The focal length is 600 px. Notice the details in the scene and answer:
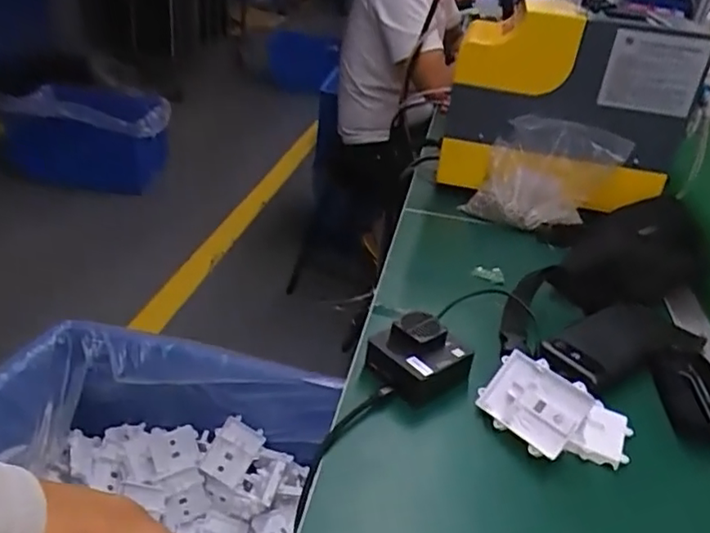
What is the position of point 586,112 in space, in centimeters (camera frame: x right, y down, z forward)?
(30.9, -20.6, 80.8)

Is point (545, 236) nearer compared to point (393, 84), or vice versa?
point (545, 236)

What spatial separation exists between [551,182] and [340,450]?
481mm

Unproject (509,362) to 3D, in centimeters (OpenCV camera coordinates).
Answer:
(13.7, 8.5, 53.6)

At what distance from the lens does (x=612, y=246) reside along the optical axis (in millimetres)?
742

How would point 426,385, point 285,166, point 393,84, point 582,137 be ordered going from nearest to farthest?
point 426,385, point 582,137, point 393,84, point 285,166

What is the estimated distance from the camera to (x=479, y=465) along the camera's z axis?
0.56m

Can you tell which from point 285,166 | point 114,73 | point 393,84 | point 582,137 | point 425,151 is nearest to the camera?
point 582,137

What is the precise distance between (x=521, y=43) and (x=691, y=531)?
627 millimetres

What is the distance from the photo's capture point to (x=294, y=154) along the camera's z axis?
2.19 m

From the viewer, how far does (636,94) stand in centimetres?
77.8

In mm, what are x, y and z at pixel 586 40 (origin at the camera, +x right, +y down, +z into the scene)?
(286, -279, 744)

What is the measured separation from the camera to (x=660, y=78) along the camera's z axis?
76.1 cm

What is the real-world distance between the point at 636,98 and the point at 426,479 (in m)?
0.55

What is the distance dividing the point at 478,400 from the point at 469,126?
45.9 cm

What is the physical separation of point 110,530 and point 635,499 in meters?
0.45

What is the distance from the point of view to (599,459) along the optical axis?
1.630 feet

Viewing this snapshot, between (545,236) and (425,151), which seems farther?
(425,151)

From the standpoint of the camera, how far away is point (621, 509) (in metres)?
0.56

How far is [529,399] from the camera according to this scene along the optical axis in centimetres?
51.2

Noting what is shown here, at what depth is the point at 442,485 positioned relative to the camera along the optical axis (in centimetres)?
56.7

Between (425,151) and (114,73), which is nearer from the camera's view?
(425,151)

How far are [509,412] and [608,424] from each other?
8.9 centimetres
